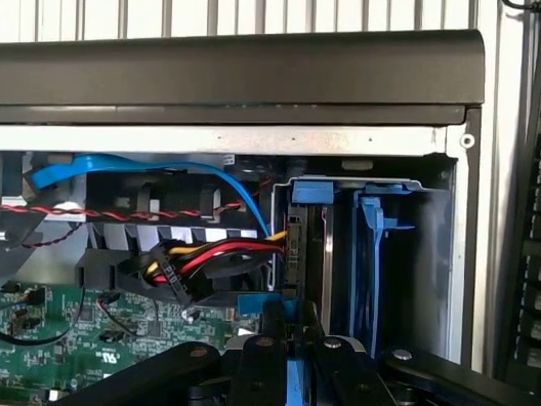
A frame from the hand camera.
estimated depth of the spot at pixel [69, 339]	0.329 meters
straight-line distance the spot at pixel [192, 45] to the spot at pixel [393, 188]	0.105 meters
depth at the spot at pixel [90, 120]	0.160 meters
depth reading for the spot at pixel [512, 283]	0.291 meters
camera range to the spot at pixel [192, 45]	0.156 meters
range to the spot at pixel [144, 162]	0.179 meters
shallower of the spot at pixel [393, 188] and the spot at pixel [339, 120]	The spot at pixel [339, 120]
